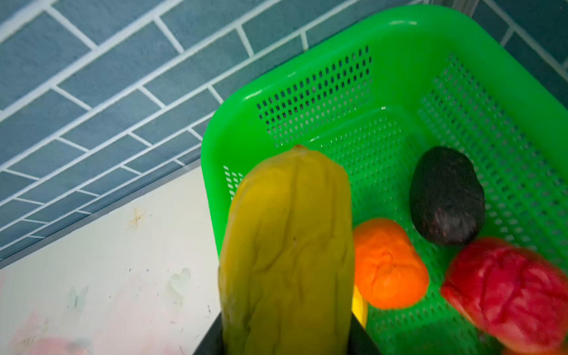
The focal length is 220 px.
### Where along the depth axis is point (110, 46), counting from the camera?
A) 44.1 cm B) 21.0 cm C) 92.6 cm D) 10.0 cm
B

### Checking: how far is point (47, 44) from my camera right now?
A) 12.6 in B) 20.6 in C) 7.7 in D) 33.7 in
C

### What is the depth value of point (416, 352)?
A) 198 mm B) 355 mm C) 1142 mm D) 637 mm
A

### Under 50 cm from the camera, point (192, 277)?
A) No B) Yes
B

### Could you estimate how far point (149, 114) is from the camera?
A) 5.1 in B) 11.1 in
B

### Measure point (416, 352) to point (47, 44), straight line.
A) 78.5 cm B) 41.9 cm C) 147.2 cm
B

